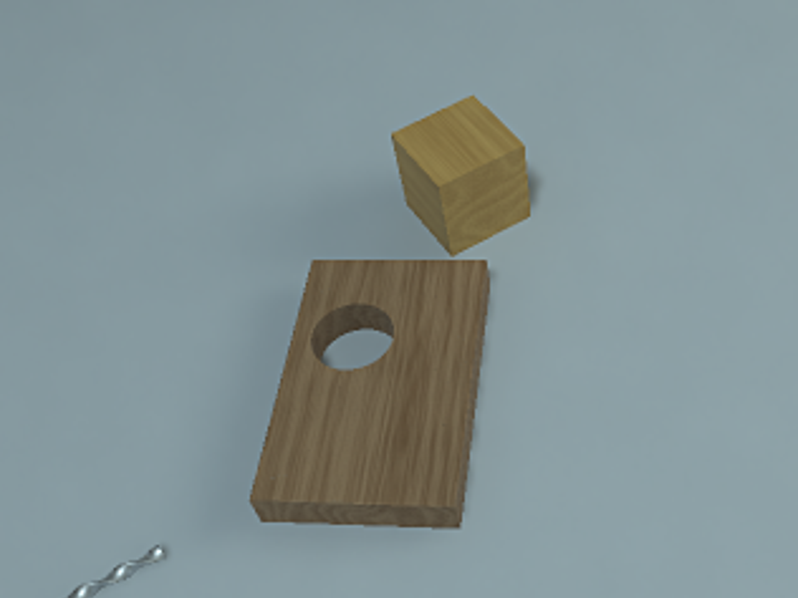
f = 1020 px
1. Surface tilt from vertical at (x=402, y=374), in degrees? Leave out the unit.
90
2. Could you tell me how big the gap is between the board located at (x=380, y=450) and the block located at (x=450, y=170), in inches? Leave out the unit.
0.5
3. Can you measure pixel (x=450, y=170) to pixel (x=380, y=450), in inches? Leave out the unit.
4.1
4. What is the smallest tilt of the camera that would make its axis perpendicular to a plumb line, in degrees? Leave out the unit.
48
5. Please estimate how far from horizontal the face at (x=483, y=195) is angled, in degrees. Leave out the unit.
90
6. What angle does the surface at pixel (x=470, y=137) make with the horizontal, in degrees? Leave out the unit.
0
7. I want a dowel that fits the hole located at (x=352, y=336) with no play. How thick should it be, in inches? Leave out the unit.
1.1
